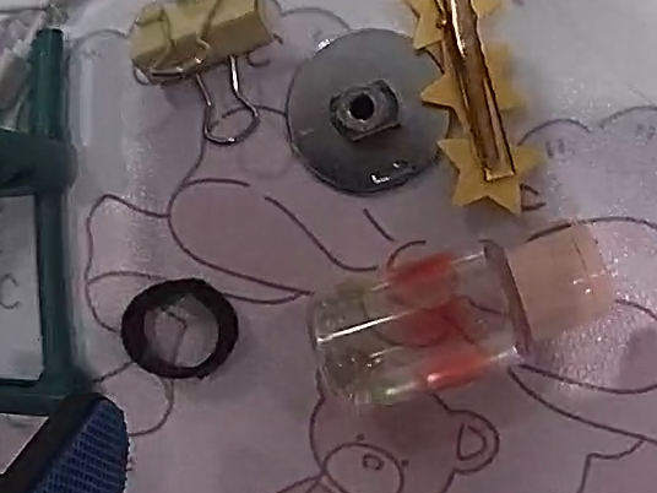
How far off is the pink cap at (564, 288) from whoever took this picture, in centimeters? 16.7
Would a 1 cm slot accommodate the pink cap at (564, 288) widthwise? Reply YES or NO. NO
